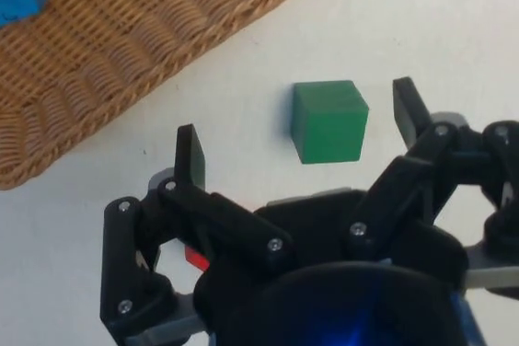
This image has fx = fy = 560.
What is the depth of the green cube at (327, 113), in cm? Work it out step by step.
Actual size ≈ 6.7 cm
Endpoints: (326, 81), (330, 162)
Size in pixels = √((330 - 326)² + (162 - 81)²) = 81 px
Distance = focal length × actual size / size in pixels = 560 × 6.7 / 81 = 46.3 cm
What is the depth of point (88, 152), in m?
0.484
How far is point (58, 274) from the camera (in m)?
0.568
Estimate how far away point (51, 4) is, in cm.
39.0
